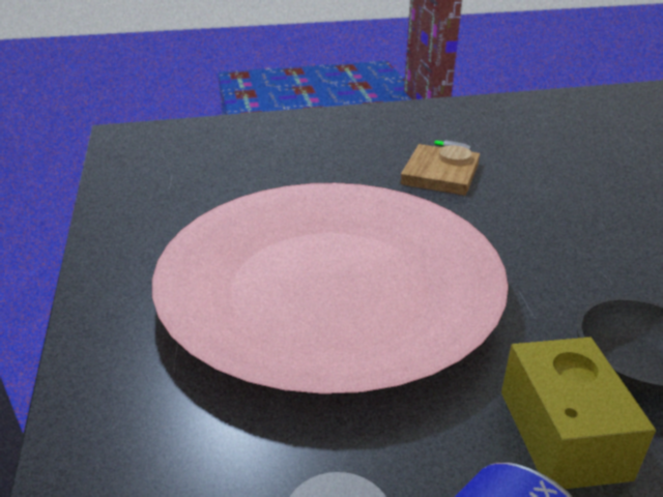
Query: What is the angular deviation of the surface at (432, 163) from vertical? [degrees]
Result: 90
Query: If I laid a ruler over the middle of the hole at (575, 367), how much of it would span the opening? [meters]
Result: 0.025
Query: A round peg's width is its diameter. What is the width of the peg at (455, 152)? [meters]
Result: 0.032
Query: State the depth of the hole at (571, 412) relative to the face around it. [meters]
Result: 0.004
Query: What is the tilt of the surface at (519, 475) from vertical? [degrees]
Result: 70
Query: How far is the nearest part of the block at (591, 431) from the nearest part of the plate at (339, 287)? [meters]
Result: 0.022
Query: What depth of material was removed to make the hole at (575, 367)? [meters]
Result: 0.007
